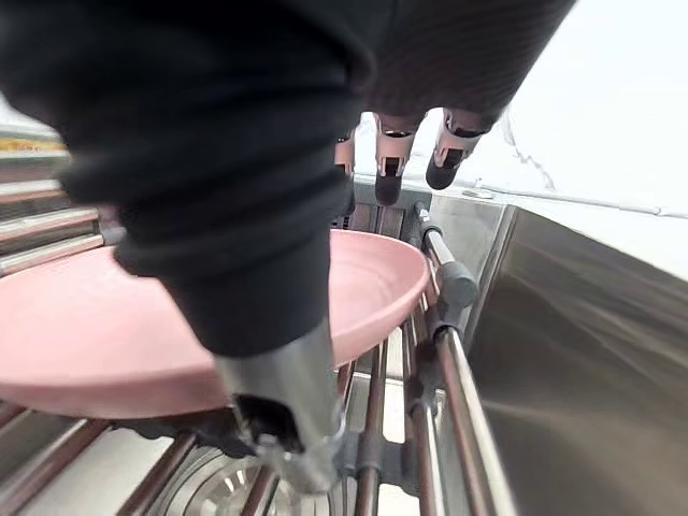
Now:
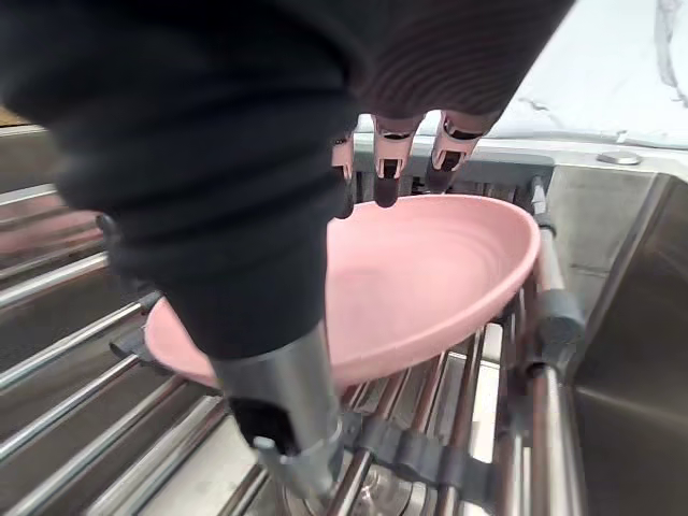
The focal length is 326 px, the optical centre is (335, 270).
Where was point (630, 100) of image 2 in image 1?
[483, 154]
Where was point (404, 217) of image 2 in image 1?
hidden
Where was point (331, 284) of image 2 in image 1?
hidden
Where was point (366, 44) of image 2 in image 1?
on the gripper
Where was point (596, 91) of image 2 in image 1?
hidden
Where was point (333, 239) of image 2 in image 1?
hidden
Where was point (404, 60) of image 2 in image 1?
on the gripper
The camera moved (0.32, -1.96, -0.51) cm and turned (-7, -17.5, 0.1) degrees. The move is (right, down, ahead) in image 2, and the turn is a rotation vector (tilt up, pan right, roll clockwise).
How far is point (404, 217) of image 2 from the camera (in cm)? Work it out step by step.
Same point in image 1: hidden, so can't triangulate
Depth ≈ 24.2 cm
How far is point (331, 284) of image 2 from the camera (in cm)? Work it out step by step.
Same point in image 1: hidden, so can't triangulate
Depth ≈ 21.6 cm
